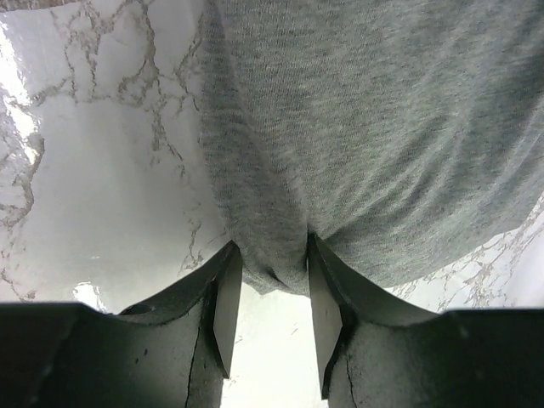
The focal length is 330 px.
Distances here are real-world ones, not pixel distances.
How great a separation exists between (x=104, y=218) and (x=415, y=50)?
0.140 meters

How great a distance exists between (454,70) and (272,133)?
0.095 m

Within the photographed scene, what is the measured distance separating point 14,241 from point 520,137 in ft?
0.778

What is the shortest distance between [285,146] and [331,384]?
0.083 meters

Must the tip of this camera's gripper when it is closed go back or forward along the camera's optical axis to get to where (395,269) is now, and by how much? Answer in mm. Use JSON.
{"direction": "forward", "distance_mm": 35}

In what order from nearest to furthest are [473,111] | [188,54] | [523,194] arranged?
[188,54]
[473,111]
[523,194]

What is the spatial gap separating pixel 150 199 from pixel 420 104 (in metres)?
0.124

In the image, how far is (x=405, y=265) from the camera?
0.187 metres

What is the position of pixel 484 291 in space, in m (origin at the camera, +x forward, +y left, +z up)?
(0.296, -0.187, -0.077)

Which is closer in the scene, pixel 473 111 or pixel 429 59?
pixel 429 59

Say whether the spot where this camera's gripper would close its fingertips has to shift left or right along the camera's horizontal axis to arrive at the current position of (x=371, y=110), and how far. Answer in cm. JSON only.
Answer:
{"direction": "right", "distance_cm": 4.2}

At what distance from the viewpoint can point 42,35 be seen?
0.088 meters

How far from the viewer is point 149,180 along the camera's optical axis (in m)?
0.120

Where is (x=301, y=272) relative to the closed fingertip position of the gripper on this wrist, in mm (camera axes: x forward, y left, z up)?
(7, -13, -13)

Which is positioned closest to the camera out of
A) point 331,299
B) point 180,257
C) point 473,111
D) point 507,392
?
point 507,392

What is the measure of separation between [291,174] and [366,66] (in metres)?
0.052

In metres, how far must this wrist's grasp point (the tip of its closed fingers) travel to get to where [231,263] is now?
0.039

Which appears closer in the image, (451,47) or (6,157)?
(6,157)

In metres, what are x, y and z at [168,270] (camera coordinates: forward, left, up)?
(0.144, 0.047, -0.028)

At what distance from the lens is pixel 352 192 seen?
0.156 meters

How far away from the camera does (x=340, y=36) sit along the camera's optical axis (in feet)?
0.398

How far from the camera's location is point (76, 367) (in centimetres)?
3.3

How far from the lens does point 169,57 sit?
0.103 m

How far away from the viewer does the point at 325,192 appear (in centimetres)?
14.9

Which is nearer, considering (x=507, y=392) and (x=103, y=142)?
(x=507, y=392)

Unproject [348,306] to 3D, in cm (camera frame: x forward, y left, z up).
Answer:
(7.4, -1.6, -2.3)

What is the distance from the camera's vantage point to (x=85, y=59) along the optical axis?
95 millimetres
